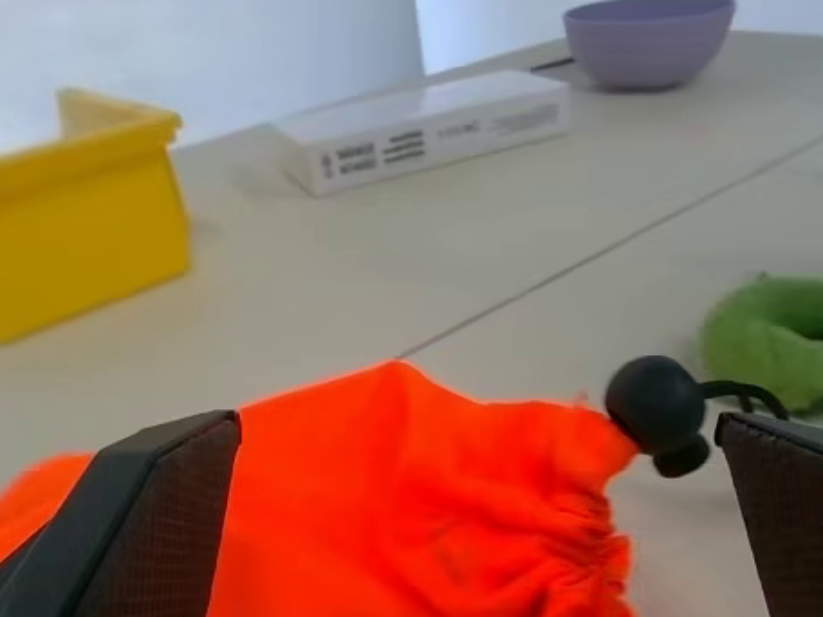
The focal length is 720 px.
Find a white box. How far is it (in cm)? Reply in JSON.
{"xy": [388, 136], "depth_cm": 44.4}
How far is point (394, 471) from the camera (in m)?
0.15
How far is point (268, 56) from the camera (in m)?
0.82
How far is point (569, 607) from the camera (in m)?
0.13
